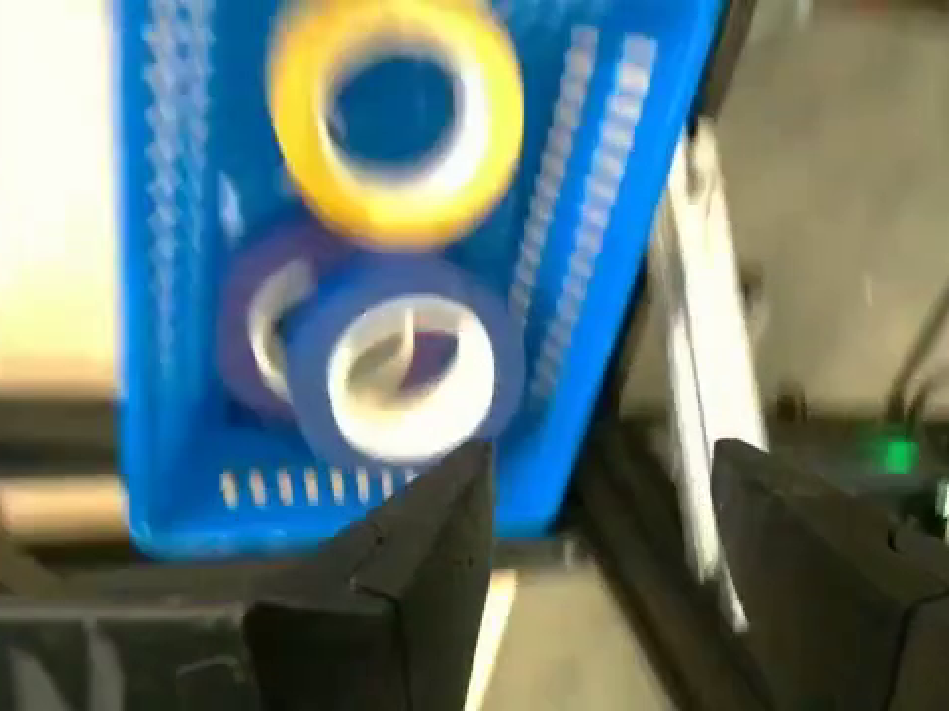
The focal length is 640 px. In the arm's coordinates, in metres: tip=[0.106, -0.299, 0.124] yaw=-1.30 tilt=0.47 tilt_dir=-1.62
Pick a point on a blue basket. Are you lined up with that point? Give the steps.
Blue basket: pixel (234, 492)
Going straight down, the gripper lands at: (453, 306)
Error right in the image: about -0.065 m
Error up in the image: about -0.046 m
Image right, in the arm's axes = (cos(yaw), sin(yaw)) = (cos(-1.30), sin(-1.30)) = (0.267, -0.964)
Image up, in the arm's axes = (-sin(yaw), cos(yaw)) = (0.964, 0.267)
Move = error right * image right + error up * image up = -0.065 * (0.267, -0.964) + (-0.046) * (0.964, 0.267) = (-0.062, 0.050) m
Target = tip + move = (0.106, -0.299) + (-0.062, 0.050) = (0.044, -0.249) m
Length of the move = sqrt((-0.062)^2 + 0.050^2) = 0.080 m
Lined up (within 0.02 m)? 0.080 >= 0.02, so no
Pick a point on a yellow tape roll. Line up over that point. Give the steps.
Yellow tape roll: pixel (414, 210)
Going straight down, the gripper lands at: (453, 306)
Error right in the image: about -0.005 m
Error up in the image: about 0.023 m
Image right, in the arm's axes = (cos(yaw), sin(yaw)) = (cos(-1.30), sin(-1.30)) = (0.267, -0.964)
Image up, in the arm's axes = (-sin(yaw), cos(yaw)) = (0.964, 0.267)
Move = error right * image right + error up * image up = -0.005 * (0.267, -0.964) + 0.023 * (0.964, 0.267) = (0.021, 0.011) m
Target = tip + move = (0.106, -0.299) + (0.021, 0.011) = (0.127, -0.288) m
Length of the move = sqrt(0.021^2 + 0.011^2) = 0.024 m
Already lined up (within 0.02 m)? 0.024 >= 0.02, so no
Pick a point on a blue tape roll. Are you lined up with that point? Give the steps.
Blue tape roll: pixel (392, 295)
Going straight down, the gripper lands at: (453, 306)
Error right in the image: about -0.015 m
Error up in the image: about 0.005 m
Image right, in the arm's axes = (cos(yaw), sin(yaw)) = (cos(-1.30), sin(-1.30)) = (0.267, -0.964)
Image up, in the arm's axes = (-sin(yaw), cos(yaw)) = (0.964, 0.267)
Move = error right * image right + error up * image up = -0.015 * (0.267, -0.964) + 0.005 * (0.964, 0.267) = (0.001, 0.016) m
Target = tip + move = (0.106, -0.299) + (0.001, 0.016) = (0.107, -0.283) m
Length of the move = sqrt(0.001^2 + 0.016^2) = 0.016 m
Lined up (within 0.02 m)? 0.016 < 0.02, so yes
